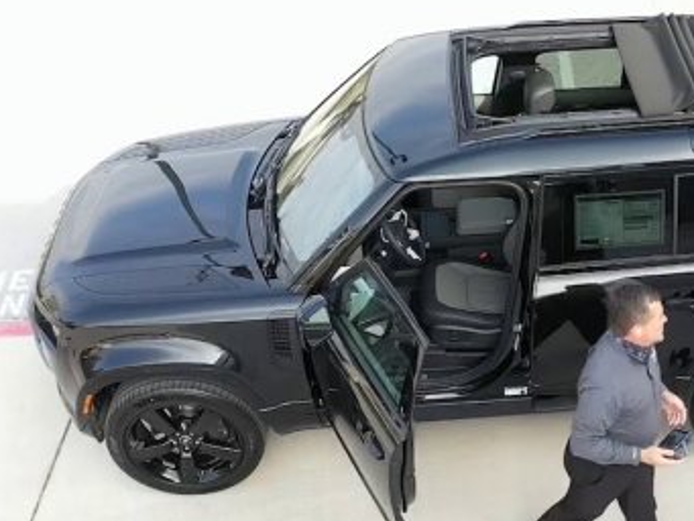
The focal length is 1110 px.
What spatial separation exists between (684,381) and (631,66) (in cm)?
166

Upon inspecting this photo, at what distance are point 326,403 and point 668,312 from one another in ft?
5.73

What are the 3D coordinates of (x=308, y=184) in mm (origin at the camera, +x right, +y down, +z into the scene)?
(-197, -399, 5897)

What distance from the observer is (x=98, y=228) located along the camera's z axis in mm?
6208

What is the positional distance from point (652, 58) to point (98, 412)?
3394 millimetres

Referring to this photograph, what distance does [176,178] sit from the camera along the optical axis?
652cm

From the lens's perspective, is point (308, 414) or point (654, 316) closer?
point (654, 316)

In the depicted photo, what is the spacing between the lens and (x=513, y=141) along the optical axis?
5121mm

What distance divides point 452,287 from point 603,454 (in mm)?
1655

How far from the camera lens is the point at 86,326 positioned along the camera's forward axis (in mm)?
5674

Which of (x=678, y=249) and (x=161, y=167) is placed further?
(x=161, y=167)

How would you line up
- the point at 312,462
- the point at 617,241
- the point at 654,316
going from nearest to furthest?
1. the point at 654,316
2. the point at 617,241
3. the point at 312,462

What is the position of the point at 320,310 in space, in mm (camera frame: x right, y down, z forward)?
(-122, 237, 5368)

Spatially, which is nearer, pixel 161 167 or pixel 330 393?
pixel 330 393

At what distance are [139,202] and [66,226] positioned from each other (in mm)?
447

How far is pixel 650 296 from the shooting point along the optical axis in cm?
438

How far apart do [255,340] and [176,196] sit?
3.85 feet

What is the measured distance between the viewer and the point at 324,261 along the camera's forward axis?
5424 millimetres

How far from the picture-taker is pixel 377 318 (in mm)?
5219

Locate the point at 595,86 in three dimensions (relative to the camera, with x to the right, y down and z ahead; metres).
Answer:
(1.38, -0.97, 6.09)

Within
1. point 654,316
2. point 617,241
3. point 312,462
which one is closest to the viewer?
point 654,316

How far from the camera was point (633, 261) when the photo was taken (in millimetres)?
5243

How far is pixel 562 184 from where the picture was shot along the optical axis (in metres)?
5.07
